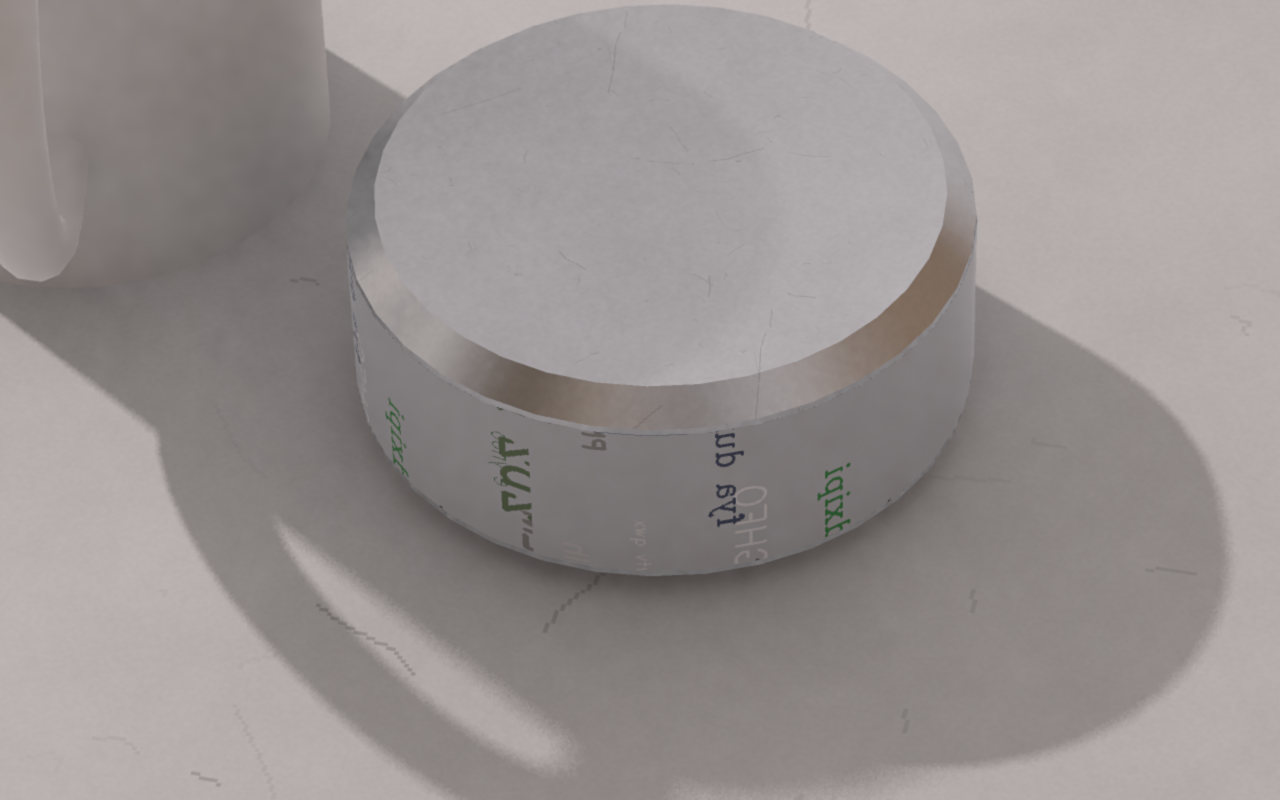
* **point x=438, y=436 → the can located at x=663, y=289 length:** 3.6 centimeters
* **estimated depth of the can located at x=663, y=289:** 74.0 centimeters
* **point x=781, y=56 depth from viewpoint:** 77.4 centimeters
